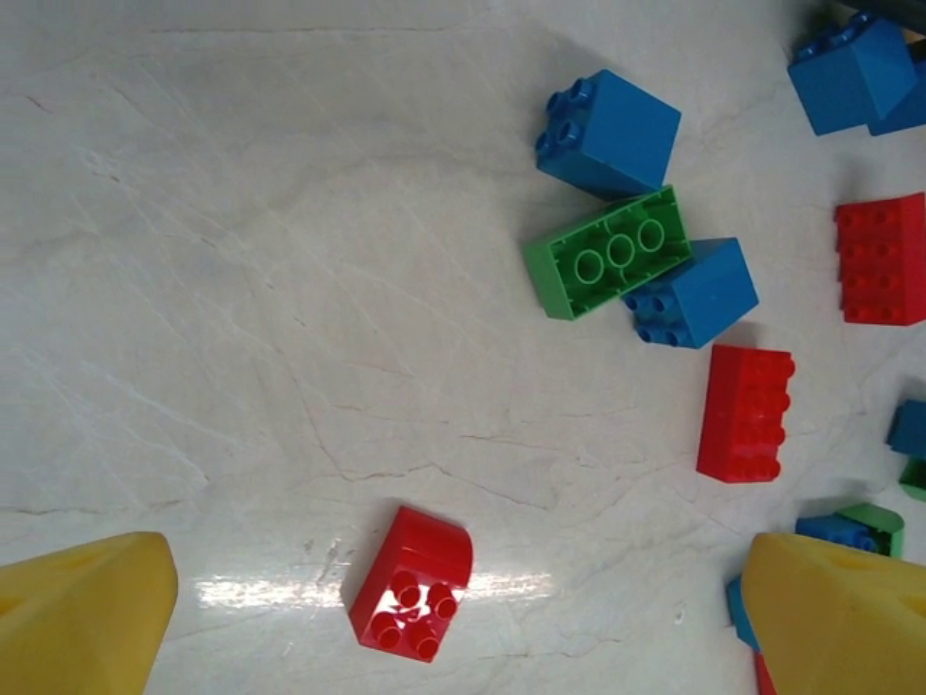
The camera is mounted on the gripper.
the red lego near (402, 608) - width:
1.4 inches
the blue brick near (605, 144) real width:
2.0 inches
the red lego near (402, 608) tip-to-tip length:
2.0 inches
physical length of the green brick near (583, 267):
2.6 inches
